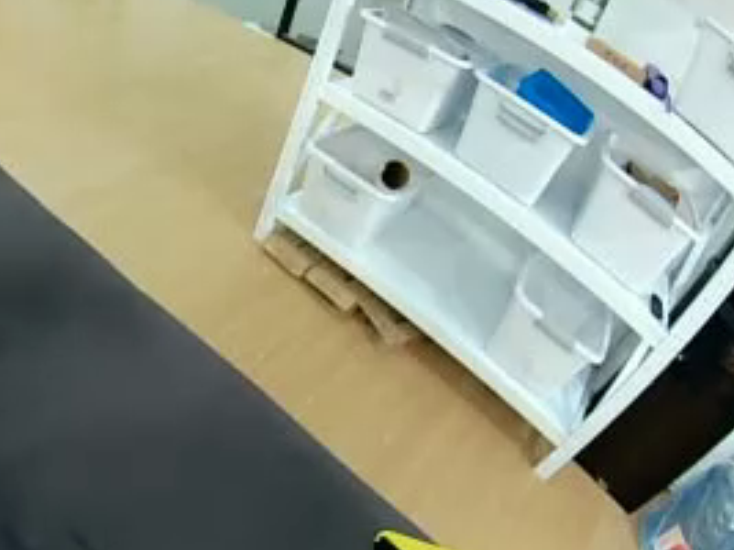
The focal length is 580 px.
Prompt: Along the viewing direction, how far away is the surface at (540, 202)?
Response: 139.8 centimeters

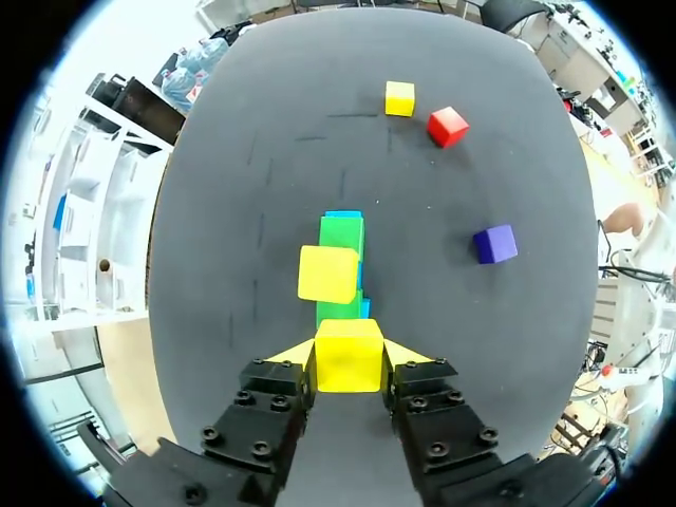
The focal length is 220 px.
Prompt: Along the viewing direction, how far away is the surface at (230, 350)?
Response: 21.9 centimeters

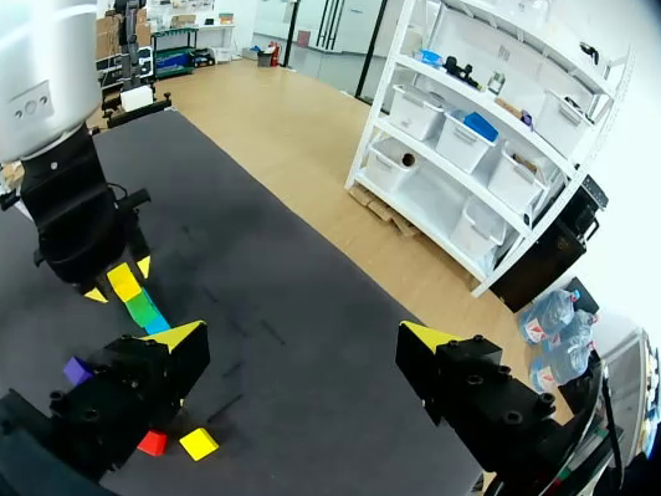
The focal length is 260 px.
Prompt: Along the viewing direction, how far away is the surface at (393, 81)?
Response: 255.3 centimeters

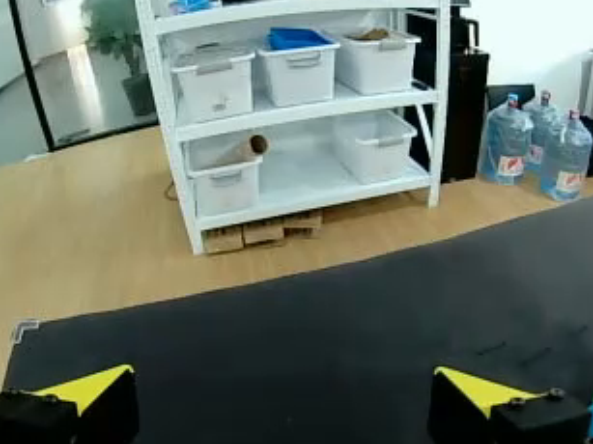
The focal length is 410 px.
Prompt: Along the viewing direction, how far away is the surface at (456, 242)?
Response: 52.6 centimeters

